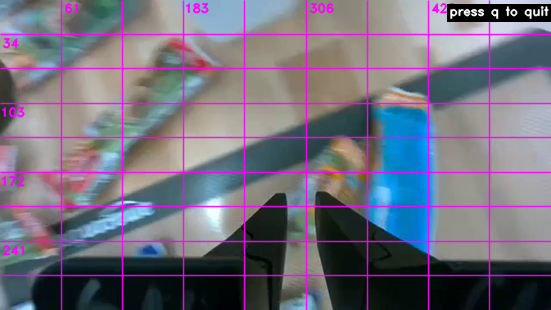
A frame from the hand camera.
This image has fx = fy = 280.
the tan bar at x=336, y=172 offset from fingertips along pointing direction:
4.8cm
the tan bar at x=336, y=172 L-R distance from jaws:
right by 2.3cm
